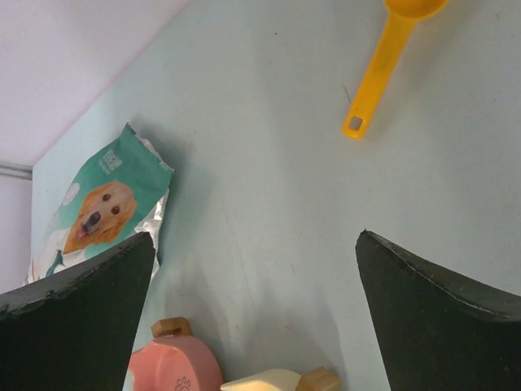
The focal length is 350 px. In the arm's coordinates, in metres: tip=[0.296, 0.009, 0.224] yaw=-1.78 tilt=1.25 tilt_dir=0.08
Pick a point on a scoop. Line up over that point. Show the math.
Scoop: pixel (378, 69)
Spot straight below the gripper: (409, 263)
Error right in the picture ~ 0.002 m
Error up in the picture ~ 0.174 m
Picture right, in the arm's axes = (cos(yaw), sin(yaw)) = (cos(-1.78), sin(-1.78)) = (-0.208, -0.978)
Picture up, in the arm's axes = (-sin(yaw), cos(yaw)) = (0.978, -0.208)
Move = error right * picture right + error up * picture up = 0.002 * (-0.208, -0.978) + 0.174 * (0.978, -0.208) = (0.170, -0.038) m
Goal = tip + move = (0.296, 0.009) + (0.170, -0.038) = (0.466, -0.029) m
Length of the move = sqrt(0.170**2 + (-0.038)**2) = 0.174 m
Lined up before moving (within 0.02 m)? 0.174 >= 0.02, so no
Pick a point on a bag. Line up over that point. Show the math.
Bag: pixel (112, 204)
Spot straight below the gripper: (409, 263)
Error right in the picture ~ -0.371 m
Error up in the picture ~ 0.095 m
Picture right, in the arm's axes = (cos(yaw), sin(yaw)) = (cos(-1.78), sin(-1.78)) = (-0.208, -0.978)
Picture up, in the arm's axes = (-sin(yaw), cos(yaw)) = (0.978, -0.208)
Move = error right * picture right + error up * picture up = -0.371 * (-0.208, -0.978) + 0.095 * (0.978, -0.208) = (0.170, 0.343) m
Goal = tip + move = (0.296, 0.009) + (0.170, 0.343) = (0.466, 0.352) m
Length of the move = sqrt(0.170**2 + 0.343**2) = 0.383 m
Lined up before moving (within 0.02 m)? 0.383 >= 0.02, so no
